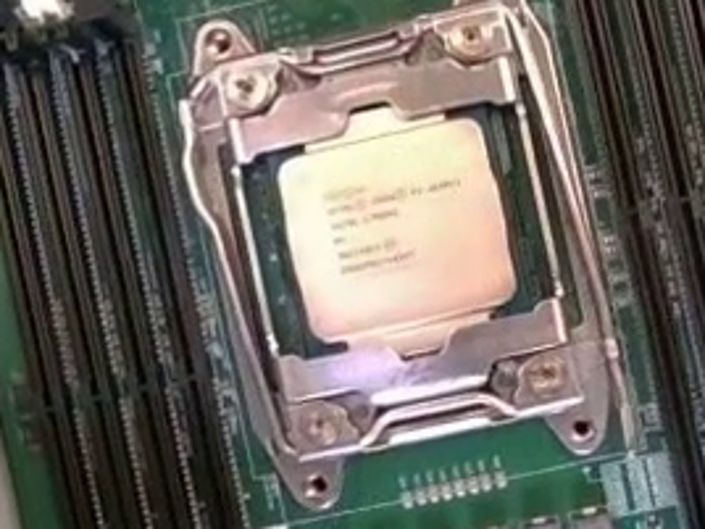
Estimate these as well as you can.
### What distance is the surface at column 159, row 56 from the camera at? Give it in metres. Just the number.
0.225

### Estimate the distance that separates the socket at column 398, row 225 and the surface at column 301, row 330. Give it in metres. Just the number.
0.029

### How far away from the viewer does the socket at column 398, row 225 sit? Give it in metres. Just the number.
0.208

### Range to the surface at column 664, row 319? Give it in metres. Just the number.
0.203

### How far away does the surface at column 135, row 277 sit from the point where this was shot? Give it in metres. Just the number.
0.219

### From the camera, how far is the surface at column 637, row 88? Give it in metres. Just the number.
0.207

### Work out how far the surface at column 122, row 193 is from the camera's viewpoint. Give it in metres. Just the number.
0.222

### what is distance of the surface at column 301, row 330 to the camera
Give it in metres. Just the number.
0.212

